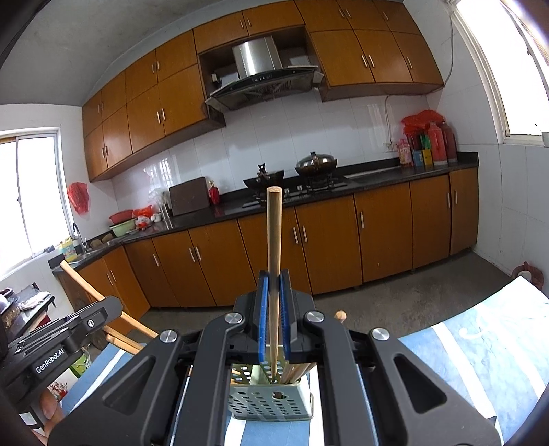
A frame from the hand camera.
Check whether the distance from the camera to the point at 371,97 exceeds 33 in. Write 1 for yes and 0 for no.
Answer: 1
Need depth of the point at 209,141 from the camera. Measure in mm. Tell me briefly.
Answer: The point at 209,141 lies at roughly 1808 mm from the camera.
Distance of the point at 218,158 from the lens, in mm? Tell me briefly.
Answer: Along the camera's viewing axis, the point at 218,158 is 1840 mm out.
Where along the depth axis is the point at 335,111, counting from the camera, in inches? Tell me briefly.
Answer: The distance from the camera to the point at 335,111 is 63.8 in.
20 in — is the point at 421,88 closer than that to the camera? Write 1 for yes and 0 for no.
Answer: 0
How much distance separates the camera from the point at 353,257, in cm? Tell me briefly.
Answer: Seen from the camera, the point at 353,257 lies at a depth of 135.9 cm.
